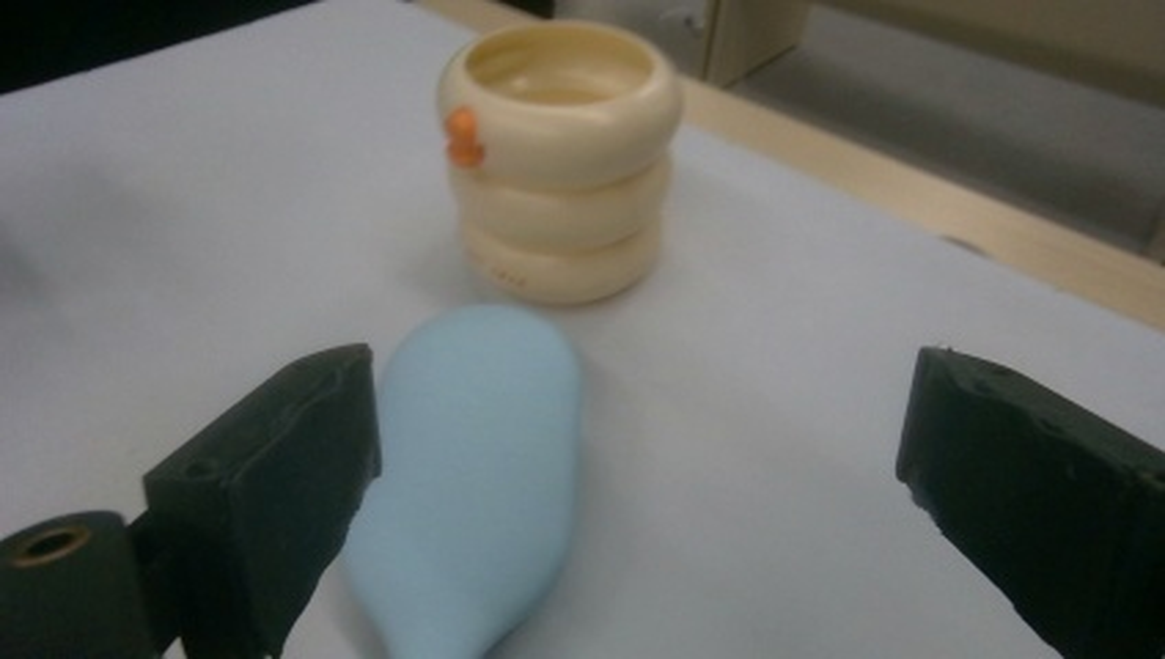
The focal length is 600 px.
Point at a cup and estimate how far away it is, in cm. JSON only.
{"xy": [559, 157], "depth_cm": 22.7}
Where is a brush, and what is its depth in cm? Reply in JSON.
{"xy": [473, 454], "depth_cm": 19.2}
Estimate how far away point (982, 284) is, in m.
0.315
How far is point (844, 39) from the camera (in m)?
2.165
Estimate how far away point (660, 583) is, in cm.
20.6
